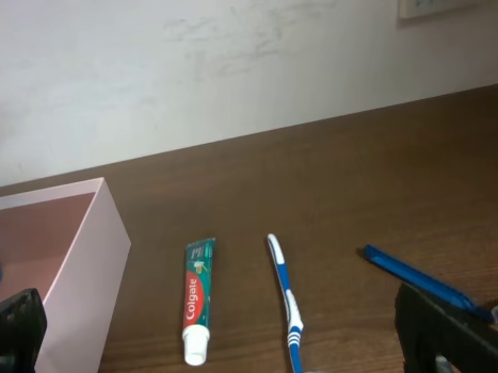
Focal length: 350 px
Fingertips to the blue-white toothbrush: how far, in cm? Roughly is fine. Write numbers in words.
Nineteen centimetres
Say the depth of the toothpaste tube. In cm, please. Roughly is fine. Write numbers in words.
Thirty-six centimetres
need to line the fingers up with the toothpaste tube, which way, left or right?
Left
